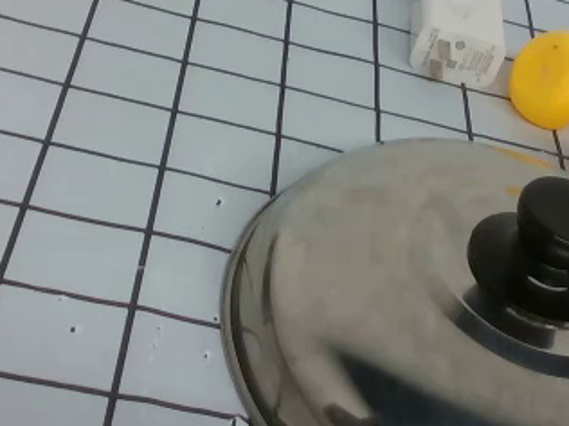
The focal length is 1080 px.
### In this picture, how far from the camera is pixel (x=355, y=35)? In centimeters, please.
58.2 centimeters.

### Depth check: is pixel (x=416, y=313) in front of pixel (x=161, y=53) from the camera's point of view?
Yep

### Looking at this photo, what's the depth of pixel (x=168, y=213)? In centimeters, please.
44.2 centimeters or so.

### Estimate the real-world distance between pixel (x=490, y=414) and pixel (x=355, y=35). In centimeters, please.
Straight line: 29.0 centimeters.

